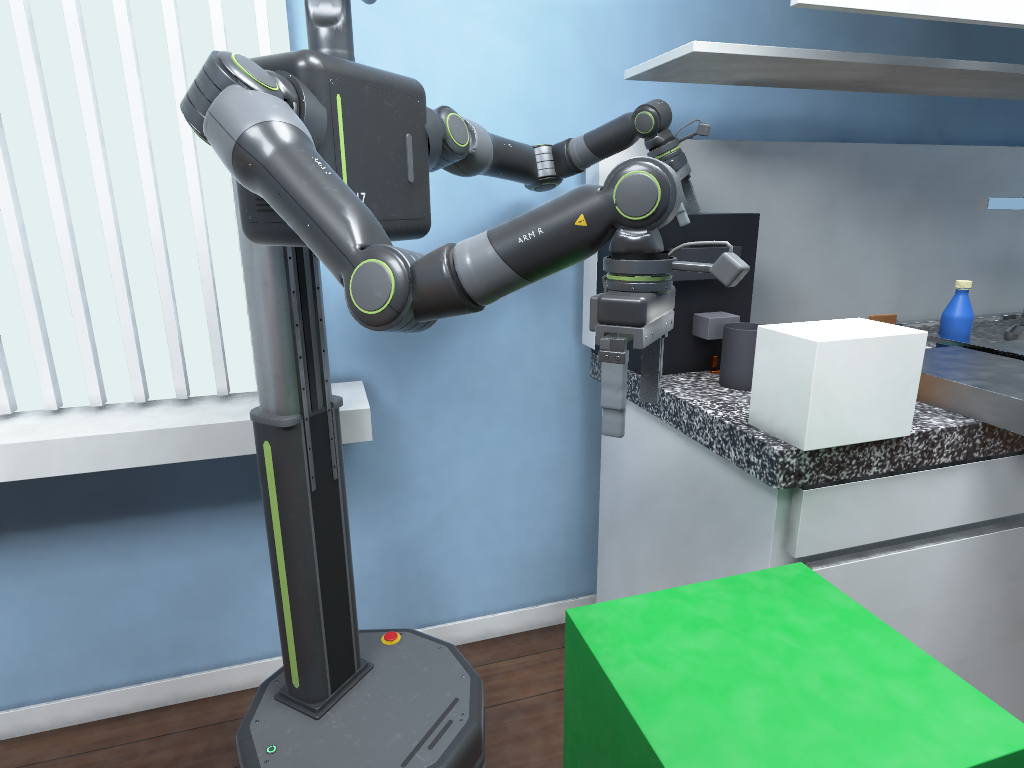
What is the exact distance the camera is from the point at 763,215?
1.716m

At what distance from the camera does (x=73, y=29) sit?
3.986 ft

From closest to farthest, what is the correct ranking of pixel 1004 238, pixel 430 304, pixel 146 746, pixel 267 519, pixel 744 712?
pixel 430 304, pixel 744 712, pixel 267 519, pixel 146 746, pixel 1004 238

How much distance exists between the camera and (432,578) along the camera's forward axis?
185.0 centimetres

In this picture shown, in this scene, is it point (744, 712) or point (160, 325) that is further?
point (160, 325)

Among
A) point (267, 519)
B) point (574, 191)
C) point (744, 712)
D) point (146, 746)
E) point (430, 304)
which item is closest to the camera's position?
point (574, 191)

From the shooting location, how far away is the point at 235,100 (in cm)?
74.1

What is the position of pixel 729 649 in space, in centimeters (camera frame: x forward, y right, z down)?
(83.8, 29.0, 35.4)

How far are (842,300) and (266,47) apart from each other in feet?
5.446

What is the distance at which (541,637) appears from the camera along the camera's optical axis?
6.406 feet

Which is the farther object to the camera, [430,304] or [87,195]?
[87,195]

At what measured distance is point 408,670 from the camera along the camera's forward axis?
1.453m

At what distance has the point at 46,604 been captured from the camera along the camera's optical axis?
5.092 feet

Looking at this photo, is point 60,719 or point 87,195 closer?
point 87,195

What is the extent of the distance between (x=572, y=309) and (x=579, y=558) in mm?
795

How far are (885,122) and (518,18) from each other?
117.9 cm

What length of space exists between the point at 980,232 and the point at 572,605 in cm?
173.1

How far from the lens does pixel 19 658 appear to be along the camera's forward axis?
1.567 meters

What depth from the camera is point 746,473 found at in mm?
1145

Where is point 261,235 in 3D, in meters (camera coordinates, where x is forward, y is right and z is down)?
(0.968, -0.386, -0.229)

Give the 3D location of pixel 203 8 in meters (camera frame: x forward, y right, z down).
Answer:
(1.311, -0.644, -0.783)

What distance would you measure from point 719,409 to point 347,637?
3.053ft

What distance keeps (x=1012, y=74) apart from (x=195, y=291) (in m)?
1.986
